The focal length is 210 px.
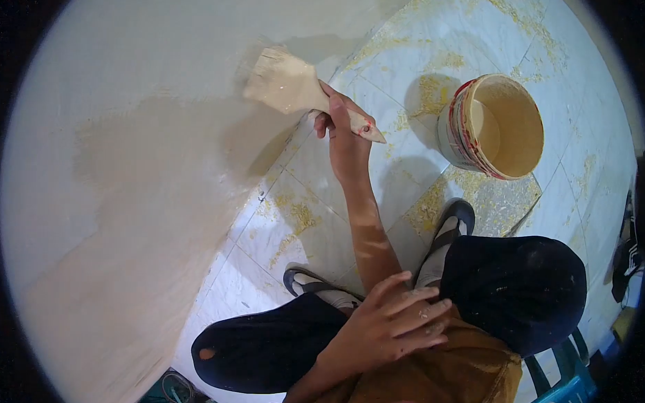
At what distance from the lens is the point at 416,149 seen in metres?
0.440

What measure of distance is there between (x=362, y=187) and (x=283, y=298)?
509 millimetres

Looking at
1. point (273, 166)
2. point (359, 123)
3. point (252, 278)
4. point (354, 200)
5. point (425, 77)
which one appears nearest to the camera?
point (359, 123)

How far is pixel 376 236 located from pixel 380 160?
214 millimetres

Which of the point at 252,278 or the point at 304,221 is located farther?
the point at 252,278

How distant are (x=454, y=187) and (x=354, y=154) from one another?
0.325 metres

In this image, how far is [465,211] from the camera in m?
0.439

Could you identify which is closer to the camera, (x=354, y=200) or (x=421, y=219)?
(x=354, y=200)

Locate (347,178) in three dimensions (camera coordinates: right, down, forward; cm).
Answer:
(3.6, -3.3, 29.8)

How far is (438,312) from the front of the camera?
181 millimetres

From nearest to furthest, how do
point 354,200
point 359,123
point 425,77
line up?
point 359,123 < point 354,200 < point 425,77

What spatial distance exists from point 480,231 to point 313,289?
48.1 centimetres

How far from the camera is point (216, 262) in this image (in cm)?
67.8

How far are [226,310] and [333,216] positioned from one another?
2.062ft

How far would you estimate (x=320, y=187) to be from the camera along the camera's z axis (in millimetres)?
523

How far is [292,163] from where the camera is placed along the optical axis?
0.528 meters

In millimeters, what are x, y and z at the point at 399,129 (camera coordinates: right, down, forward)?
(173, -164, 438)

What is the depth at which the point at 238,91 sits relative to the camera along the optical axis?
0.767 feet

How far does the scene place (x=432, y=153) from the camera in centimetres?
43.2

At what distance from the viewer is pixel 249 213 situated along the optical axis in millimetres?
589

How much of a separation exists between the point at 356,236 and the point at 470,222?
33.0 centimetres

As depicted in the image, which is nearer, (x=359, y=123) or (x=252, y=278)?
(x=359, y=123)

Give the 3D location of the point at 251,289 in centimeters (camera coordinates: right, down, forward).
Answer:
(-24.9, 30.5, 66.5)
